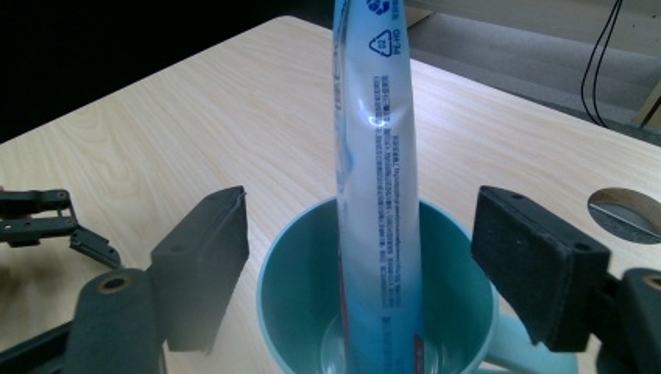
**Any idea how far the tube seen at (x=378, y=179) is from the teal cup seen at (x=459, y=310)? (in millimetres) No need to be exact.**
81

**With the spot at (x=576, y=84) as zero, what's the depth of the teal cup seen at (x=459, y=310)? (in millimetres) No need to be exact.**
-1232

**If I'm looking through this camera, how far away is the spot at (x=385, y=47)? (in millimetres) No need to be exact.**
97

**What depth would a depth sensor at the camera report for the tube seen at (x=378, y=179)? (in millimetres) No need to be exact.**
109

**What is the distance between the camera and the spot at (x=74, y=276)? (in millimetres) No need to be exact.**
272

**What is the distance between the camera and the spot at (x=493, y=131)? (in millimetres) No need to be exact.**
316

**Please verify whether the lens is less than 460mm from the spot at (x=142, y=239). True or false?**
true

